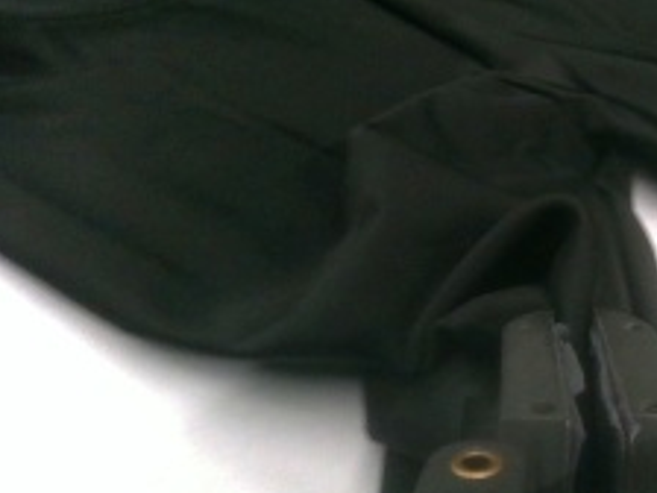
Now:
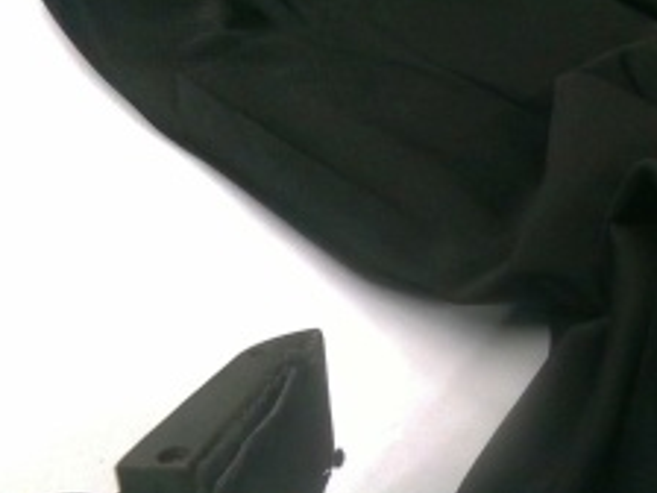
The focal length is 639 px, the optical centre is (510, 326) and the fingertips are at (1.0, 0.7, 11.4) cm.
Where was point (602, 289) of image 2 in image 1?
[406, 346]
